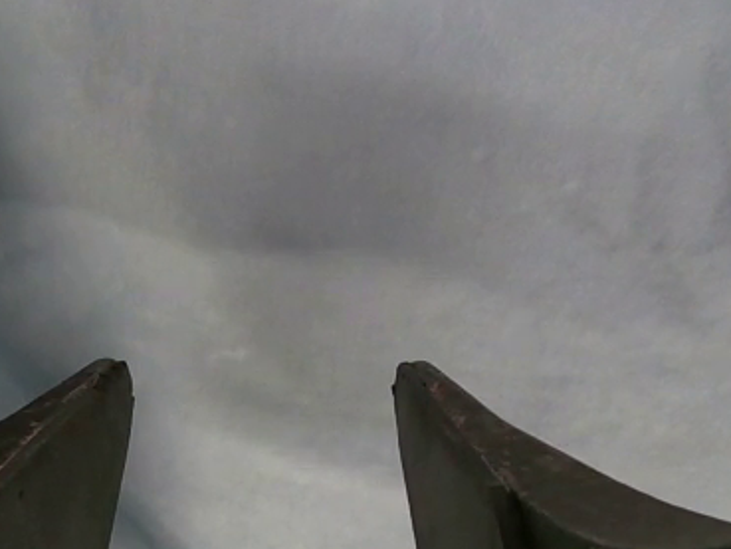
From the viewpoint of this shot, is the spot at pixel (607, 407) under 0.3 m away? True or false? true
Need depth of the cloth near (442, 100) from the camera. Measure in meters. Use a full sentence. Measured from the camera, the cloth near (442, 100) is 0.16 m away.
At what distance from the camera does the spot at pixel (12, 524) appear, in meters? Use a full sentence. The depth of the spot at pixel (12, 524) is 0.09 m.
